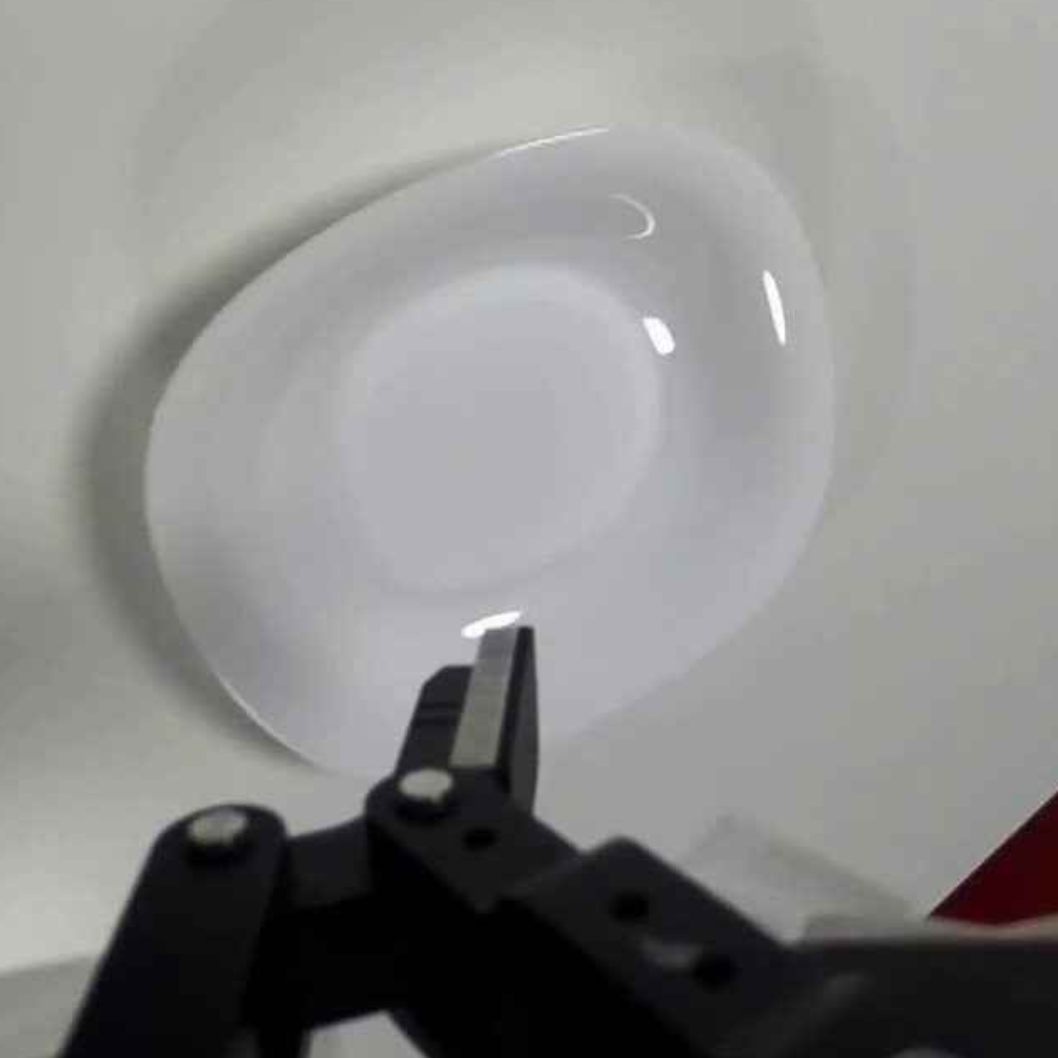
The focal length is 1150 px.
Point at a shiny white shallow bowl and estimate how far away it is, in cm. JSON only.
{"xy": [497, 418], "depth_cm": 35.6}
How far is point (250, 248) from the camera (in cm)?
29.5
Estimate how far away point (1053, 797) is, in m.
0.759
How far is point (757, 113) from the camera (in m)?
0.341
